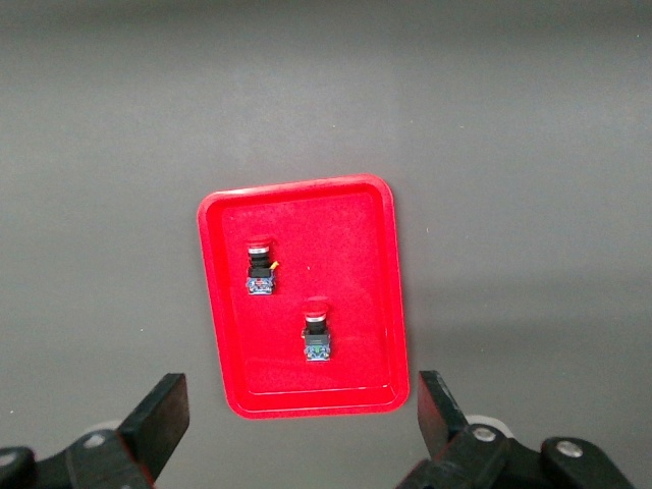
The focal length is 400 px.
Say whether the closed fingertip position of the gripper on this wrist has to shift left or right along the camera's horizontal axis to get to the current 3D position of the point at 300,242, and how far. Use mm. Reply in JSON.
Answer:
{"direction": "left", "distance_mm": 31}

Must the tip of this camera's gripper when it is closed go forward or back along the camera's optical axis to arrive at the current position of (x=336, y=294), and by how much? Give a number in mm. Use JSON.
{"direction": "forward", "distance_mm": 398}

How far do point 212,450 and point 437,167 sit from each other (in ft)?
1.800

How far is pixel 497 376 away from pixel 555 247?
0.199m

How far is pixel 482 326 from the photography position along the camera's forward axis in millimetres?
553

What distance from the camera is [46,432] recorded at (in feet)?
2.108

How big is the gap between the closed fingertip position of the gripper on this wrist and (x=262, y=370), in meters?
0.451

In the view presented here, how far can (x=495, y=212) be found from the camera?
0.527 m

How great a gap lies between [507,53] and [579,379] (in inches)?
17.84

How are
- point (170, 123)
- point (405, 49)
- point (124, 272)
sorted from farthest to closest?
point (124, 272), point (170, 123), point (405, 49)

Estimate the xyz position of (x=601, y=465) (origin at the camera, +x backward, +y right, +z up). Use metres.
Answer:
(-0.092, 0.064, -0.051)

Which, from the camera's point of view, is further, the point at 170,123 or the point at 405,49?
the point at 170,123

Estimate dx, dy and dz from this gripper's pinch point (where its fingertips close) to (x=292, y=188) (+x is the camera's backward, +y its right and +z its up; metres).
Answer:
(-0.368, -0.039, 0.143)

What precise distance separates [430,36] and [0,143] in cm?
62.5

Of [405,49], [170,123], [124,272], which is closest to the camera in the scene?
[405,49]

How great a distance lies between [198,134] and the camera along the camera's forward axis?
0.546m

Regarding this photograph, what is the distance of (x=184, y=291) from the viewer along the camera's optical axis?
584 millimetres

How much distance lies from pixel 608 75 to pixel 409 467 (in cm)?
60.3

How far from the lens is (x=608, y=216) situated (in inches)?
20.27

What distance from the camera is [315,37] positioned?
51.2cm

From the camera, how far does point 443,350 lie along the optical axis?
1.848 ft

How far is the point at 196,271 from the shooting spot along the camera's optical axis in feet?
1.894

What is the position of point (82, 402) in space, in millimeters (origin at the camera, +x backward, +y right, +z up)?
(-628, -397, -247)

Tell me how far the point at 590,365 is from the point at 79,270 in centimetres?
75.5

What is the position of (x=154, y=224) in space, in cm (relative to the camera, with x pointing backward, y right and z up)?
(-57.2, -25.4, 3.5)

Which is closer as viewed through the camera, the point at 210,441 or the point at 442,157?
the point at 442,157
